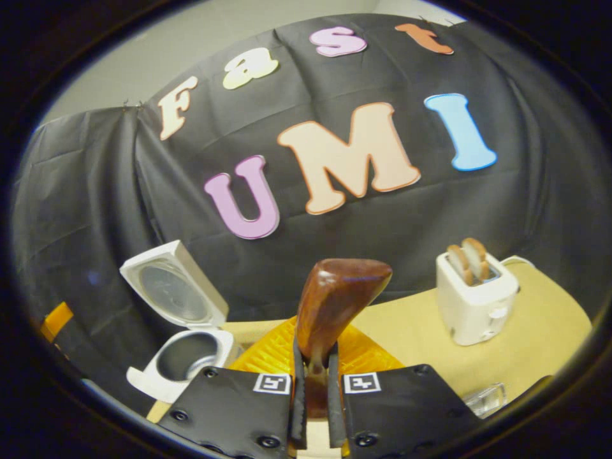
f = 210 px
Can you tell me whether the surface at (328, 250) or the surface at (419, 353) is closer to the camera?
surface at (419, 353)
Between the surface at (348, 340) and the surface at (201, 319), which is nearer the lens?
surface at (348, 340)
Hey, which is nearer the camera, the surface at (430, 114) or the surface at (342, 367)?
surface at (342, 367)
What distance separates the surface at (333, 223) from the camera? I need it in inches.
25.0
